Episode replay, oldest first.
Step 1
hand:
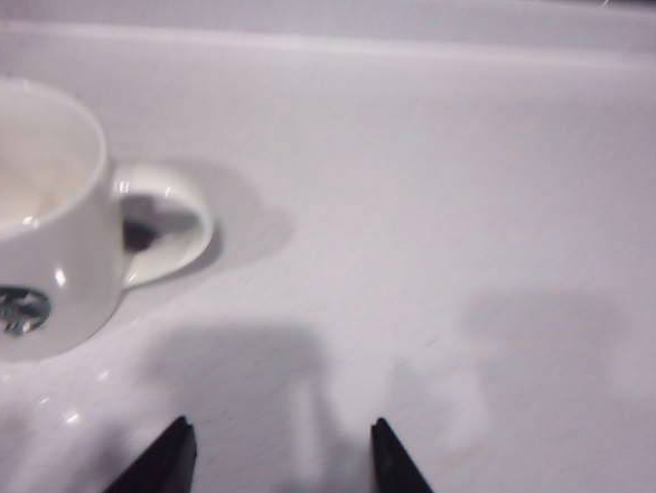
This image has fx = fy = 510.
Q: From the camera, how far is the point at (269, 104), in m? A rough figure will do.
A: ~0.38 m
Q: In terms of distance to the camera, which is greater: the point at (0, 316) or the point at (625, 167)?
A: the point at (625, 167)
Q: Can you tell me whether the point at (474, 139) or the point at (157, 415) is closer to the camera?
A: the point at (157, 415)
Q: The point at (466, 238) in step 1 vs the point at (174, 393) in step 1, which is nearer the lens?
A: the point at (174, 393) in step 1
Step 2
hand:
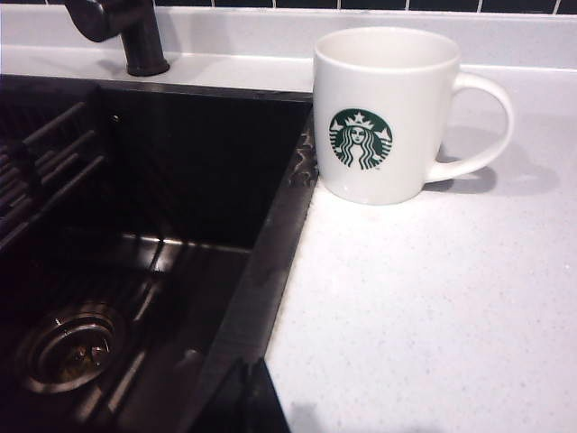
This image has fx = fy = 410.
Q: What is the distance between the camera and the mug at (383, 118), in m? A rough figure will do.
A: ~0.23 m
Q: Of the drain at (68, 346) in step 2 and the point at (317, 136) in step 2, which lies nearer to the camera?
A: the point at (317, 136) in step 2
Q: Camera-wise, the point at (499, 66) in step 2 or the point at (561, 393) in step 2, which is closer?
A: the point at (561, 393) in step 2
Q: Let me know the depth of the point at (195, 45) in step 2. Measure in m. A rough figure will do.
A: ~0.53 m
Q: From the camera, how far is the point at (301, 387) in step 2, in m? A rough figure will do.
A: ~0.17 m
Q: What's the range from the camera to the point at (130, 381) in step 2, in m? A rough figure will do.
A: ~0.40 m
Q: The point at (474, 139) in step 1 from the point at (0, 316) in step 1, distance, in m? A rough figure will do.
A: ~0.34 m
